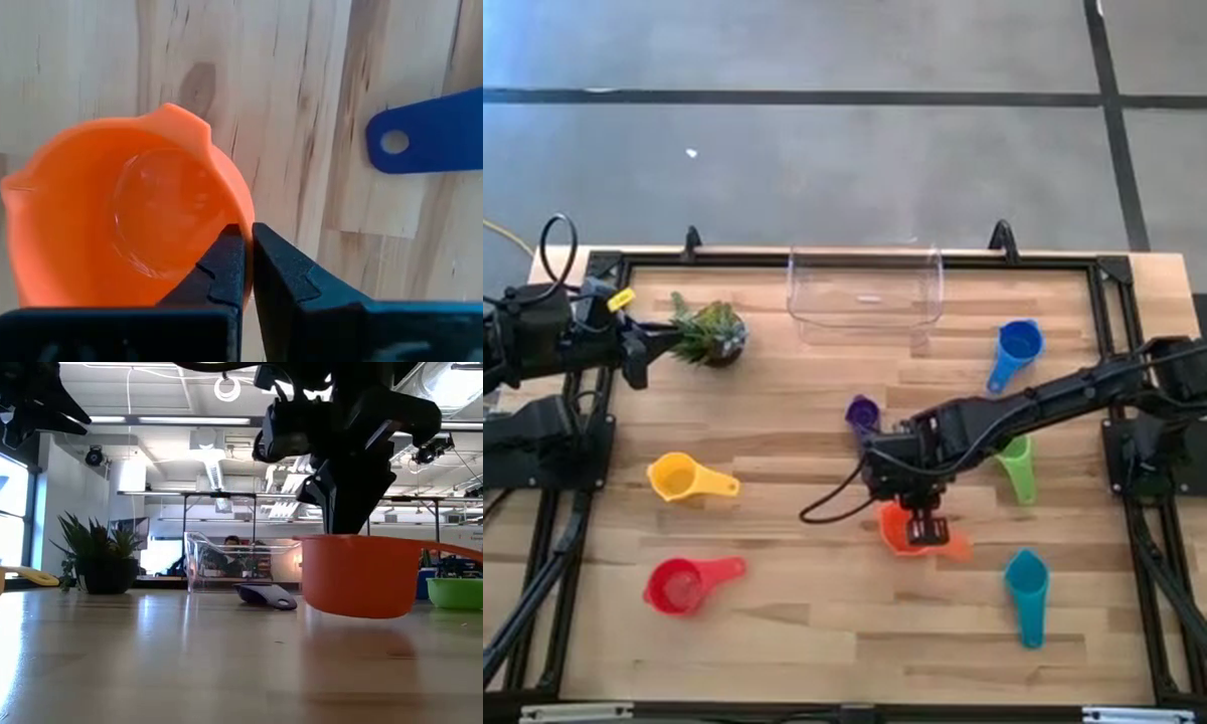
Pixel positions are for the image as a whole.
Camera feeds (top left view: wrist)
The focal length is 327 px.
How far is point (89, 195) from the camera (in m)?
0.13
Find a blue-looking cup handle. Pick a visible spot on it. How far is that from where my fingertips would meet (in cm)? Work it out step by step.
Where the fingertips would meet: pixel (248, 237), depth ≈ 10.9 cm
Blue-looking cup handle: pixel (457, 131), depth ≈ 13.2 cm
Forward = object depth − fingertip depth = 13.2 − 10.9 = 2.3 cm
Right of the fingertips ≈ 8.8 cm
Down from the fingertips ≈ -4.0 cm
Total distance = √(forward² + right² + down²) = √(2.3² + 8.8² + (-4.0)²) = 9.9 cm
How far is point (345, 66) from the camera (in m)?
0.15
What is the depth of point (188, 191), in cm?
13.9
